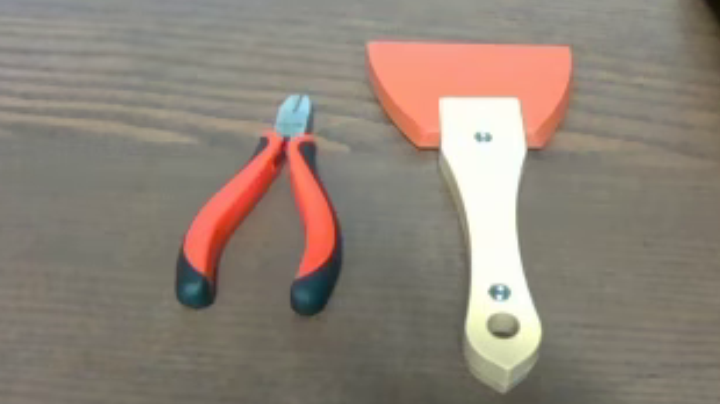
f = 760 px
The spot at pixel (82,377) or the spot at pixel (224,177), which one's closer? the spot at pixel (82,377)
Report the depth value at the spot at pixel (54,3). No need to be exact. 40 centimetres
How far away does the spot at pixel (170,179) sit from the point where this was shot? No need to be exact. 31 centimetres
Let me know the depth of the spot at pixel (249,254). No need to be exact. 29 centimetres
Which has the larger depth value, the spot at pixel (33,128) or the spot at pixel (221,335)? the spot at pixel (33,128)
